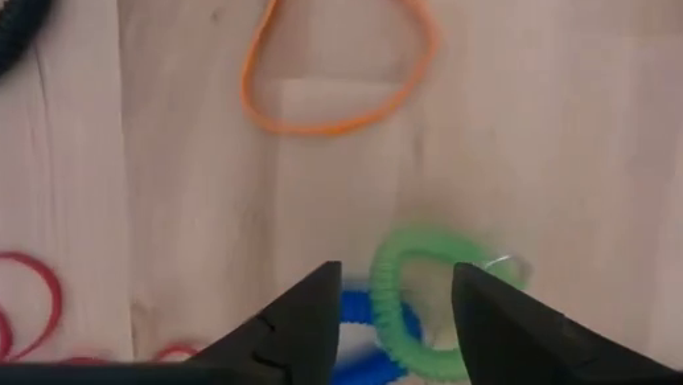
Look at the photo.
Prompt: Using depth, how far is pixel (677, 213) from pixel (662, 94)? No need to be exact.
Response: 41 mm

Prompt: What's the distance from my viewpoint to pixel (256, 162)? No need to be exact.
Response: 145 mm

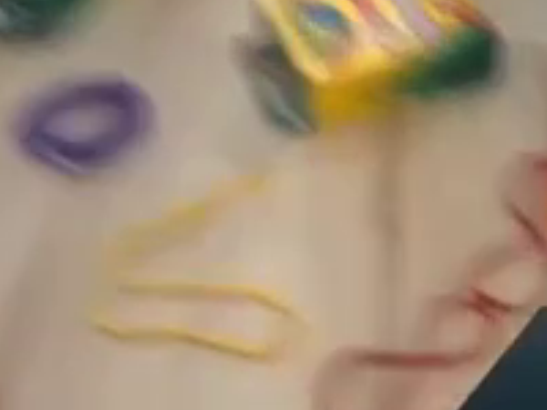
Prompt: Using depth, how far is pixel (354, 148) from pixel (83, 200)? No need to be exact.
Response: 112 mm

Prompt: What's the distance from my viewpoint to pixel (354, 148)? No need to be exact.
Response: 397 mm

